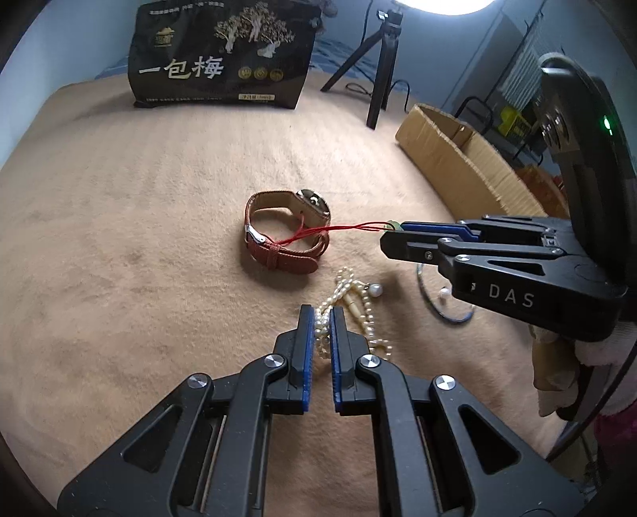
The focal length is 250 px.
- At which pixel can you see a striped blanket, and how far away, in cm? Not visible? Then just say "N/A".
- N/A
- Point to a watch. Not visible? Then just say "N/A".
- (285, 235)
- Locate the tan blanket and estimate the distance from the camera (cm). Not visible? Then just say "N/A".
- (139, 223), 13.8 cm
